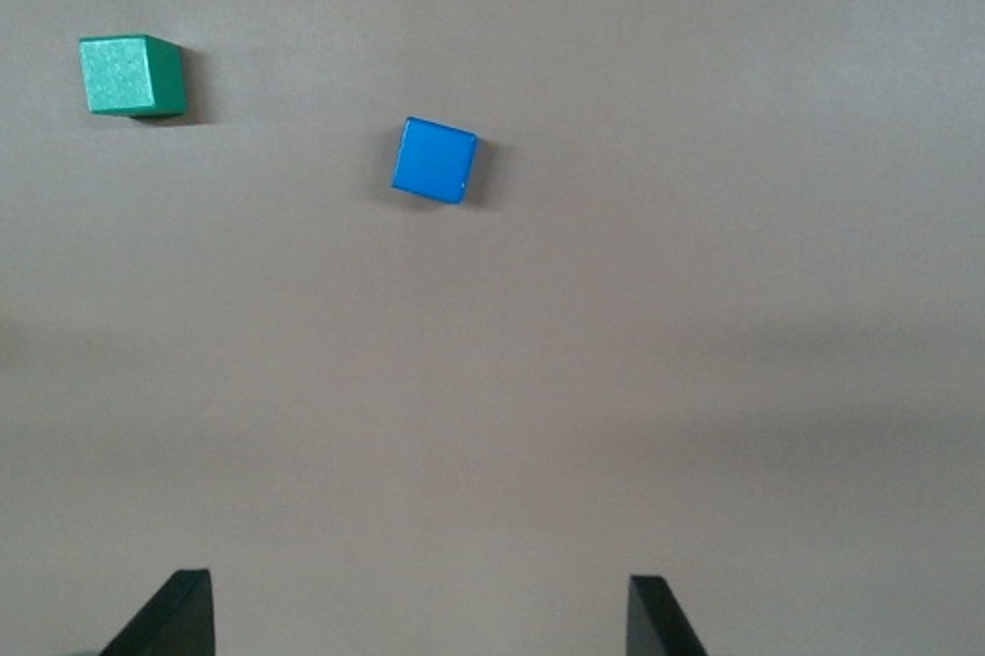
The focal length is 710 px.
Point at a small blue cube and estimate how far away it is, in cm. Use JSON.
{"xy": [435, 158], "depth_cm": 48.8}
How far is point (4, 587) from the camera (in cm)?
64.7
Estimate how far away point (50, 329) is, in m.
0.585
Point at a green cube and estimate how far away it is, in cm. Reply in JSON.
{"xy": [130, 68], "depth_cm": 48.6}
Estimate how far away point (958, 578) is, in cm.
59.6
